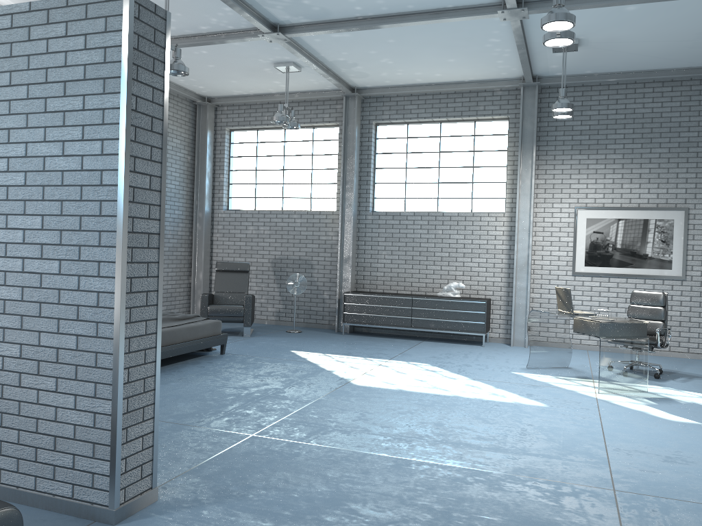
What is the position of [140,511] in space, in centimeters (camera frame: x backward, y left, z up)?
(-300, 104, -123)

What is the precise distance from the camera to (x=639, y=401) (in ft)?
19.0

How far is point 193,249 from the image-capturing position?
10.9 m

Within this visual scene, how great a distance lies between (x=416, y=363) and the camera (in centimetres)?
737

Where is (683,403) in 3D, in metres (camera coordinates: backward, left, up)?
(-5.76, -3.15, -1.33)

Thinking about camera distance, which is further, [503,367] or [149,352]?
[503,367]

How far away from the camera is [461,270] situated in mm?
9576

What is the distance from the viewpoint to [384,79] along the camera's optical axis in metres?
9.37

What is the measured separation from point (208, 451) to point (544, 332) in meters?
4.76

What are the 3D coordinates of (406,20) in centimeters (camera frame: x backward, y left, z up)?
(-677, -62, 270)

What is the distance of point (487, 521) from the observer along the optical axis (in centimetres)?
302

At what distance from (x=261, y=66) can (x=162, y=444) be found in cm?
638

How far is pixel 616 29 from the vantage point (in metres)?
7.03

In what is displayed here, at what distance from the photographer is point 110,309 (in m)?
2.85

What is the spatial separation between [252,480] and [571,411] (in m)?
3.09

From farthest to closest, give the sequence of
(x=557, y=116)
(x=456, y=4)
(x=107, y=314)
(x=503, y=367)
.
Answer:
(x=557, y=116) → (x=503, y=367) → (x=456, y=4) → (x=107, y=314)

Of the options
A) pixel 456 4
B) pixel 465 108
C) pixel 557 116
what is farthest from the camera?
pixel 465 108

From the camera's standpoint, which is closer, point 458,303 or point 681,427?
point 681,427

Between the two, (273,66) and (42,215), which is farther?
(273,66)

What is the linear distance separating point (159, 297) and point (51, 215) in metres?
0.65

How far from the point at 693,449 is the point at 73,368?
4.10 meters

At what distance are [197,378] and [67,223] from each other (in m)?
3.44

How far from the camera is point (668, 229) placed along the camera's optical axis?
857cm
